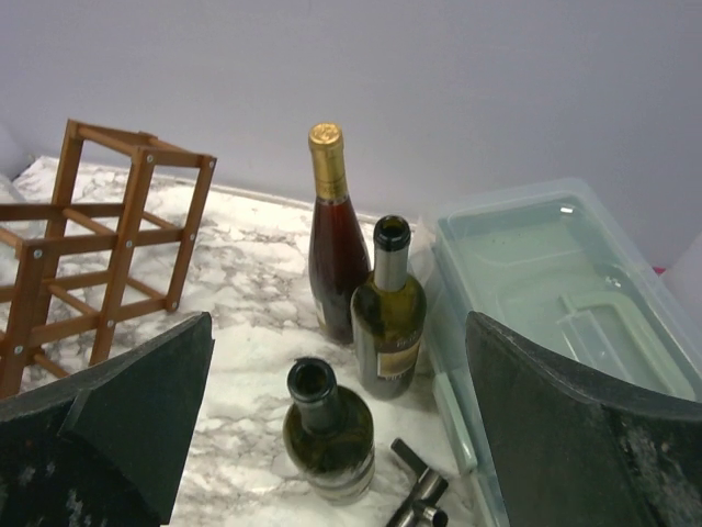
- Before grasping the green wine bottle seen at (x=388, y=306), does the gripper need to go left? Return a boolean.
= false
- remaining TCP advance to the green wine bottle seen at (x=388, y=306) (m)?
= 0.144
